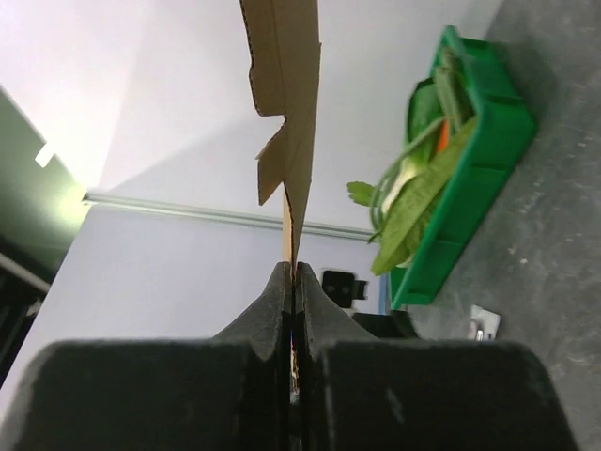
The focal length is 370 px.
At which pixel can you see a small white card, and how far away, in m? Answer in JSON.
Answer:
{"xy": [481, 324], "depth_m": 0.409}

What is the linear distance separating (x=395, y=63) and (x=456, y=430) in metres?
0.668

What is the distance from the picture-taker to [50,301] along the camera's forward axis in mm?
973

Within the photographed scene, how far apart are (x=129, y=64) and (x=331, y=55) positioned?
39.0 centimetres

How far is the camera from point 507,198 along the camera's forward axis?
1.315ft

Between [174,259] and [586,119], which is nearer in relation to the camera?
[586,119]

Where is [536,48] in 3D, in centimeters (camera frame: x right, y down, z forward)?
(24.8, -18.5, 37.8)

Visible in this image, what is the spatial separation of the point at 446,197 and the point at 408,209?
6.5 cm

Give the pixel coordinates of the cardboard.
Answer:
[286, 94]

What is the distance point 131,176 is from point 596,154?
1022mm

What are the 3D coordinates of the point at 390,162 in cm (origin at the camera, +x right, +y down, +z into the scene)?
(20.6, -14.5, 83.0)

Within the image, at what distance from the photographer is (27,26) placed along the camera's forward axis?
658mm

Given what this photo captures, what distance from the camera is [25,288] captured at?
2.421 metres

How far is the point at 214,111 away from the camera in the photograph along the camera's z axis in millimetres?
773

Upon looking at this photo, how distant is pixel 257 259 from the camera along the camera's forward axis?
1074 mm

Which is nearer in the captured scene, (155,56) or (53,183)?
(155,56)

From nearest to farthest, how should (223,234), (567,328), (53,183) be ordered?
(567,328), (223,234), (53,183)

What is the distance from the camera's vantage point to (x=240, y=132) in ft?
2.676

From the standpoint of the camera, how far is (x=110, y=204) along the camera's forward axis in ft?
3.668
